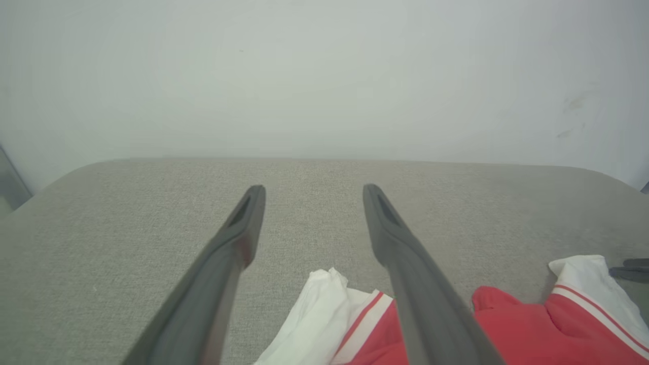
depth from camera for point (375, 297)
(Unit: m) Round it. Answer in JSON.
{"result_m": 0.22}

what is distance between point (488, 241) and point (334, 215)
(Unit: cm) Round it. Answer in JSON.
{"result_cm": 19}

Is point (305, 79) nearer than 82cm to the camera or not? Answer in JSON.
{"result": true}

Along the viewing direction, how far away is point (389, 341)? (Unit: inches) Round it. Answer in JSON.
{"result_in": 7}

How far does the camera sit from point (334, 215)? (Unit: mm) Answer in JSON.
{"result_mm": 312}

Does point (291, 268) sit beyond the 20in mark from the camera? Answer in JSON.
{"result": false}

